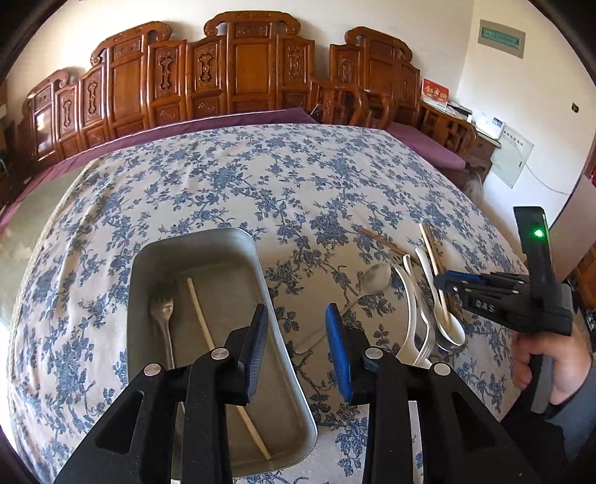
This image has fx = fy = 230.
The z-distance from the camera to point x=255, y=180 is 37.8 centimeters.
Between point x=187, y=384 and point x=380, y=69, the nearer to the camera turns out to be point x=187, y=384.
From the camera, point x=363, y=185 is more distant than point x=406, y=277 by 13.8 centimeters.
